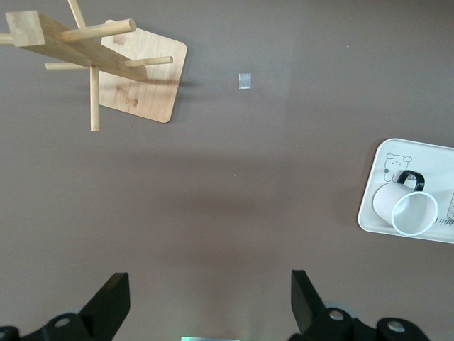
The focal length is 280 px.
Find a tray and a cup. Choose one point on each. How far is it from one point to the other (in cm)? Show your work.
Tray: pixel (398, 155), depth ≈ 60.2 cm
Cup: pixel (408, 209), depth ≈ 61.8 cm
Offset in the image plane ≈ 12.4 cm
Depth offset = 61.8 − 60.2 = 1.6 cm
Total distance = √(offset in the image plane² + depth offset²) = √(12.4² + 1.6²) = 12.5 cm
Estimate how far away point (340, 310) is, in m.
0.10
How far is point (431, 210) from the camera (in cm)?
55.3
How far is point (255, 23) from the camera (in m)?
0.53
